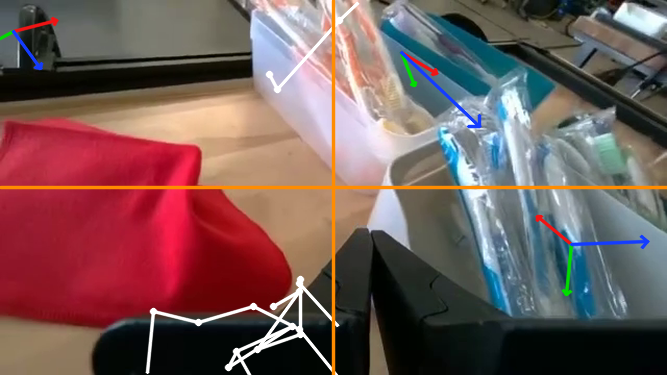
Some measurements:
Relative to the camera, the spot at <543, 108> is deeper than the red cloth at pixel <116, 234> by 349 mm.
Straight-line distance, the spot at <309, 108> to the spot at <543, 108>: 436 mm.
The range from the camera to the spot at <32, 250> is 164 mm.
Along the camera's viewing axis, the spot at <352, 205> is 260 mm out.
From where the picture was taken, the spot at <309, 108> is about 271 mm away.
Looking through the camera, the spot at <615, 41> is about 1362 mm away.
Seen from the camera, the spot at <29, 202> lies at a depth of 178 mm.
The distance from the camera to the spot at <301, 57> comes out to 258 mm.
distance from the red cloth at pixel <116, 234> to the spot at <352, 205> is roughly 154 mm
